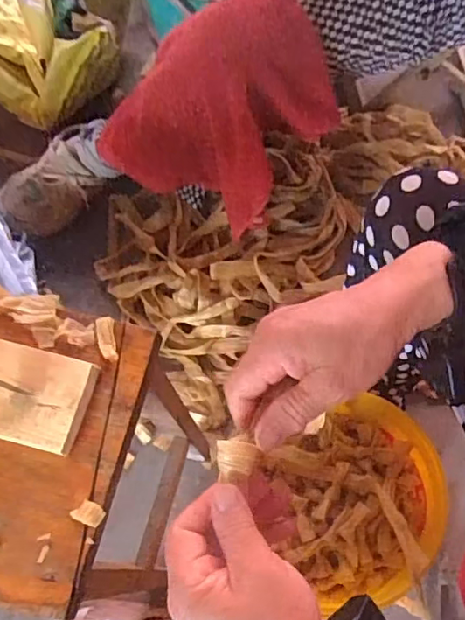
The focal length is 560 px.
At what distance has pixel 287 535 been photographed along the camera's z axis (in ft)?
2.07

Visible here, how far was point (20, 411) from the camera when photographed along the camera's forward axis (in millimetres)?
458

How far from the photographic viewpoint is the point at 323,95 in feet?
2.71

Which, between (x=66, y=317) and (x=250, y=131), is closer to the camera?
(x=66, y=317)

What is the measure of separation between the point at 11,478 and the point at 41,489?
1.00 inches

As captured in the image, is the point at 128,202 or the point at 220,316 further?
the point at 128,202

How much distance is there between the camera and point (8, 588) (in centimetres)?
40.8

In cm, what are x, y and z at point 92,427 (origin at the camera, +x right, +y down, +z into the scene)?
(-11.0, 9.7, 45.6)

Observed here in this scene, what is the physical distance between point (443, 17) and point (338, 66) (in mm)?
167

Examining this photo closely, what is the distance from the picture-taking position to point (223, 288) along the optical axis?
941 millimetres

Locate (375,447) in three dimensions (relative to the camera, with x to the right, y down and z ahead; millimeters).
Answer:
(176, 170, 656)

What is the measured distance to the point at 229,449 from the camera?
1.019 feet

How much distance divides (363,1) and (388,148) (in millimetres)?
273

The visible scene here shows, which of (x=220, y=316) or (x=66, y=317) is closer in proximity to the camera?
(x=66, y=317)

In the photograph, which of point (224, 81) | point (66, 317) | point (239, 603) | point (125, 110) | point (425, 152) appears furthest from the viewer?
point (425, 152)

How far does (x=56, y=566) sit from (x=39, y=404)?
125mm

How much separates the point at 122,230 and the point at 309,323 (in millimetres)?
786

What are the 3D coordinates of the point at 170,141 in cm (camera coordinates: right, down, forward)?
(-7.7, -21.6, 85.3)

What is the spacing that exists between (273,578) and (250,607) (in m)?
0.02

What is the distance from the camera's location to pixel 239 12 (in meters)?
0.73

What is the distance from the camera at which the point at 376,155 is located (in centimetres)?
104.5

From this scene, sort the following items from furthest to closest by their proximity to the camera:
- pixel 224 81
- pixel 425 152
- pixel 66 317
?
pixel 425 152, pixel 224 81, pixel 66 317

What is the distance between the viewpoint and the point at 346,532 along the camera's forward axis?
1.992 ft
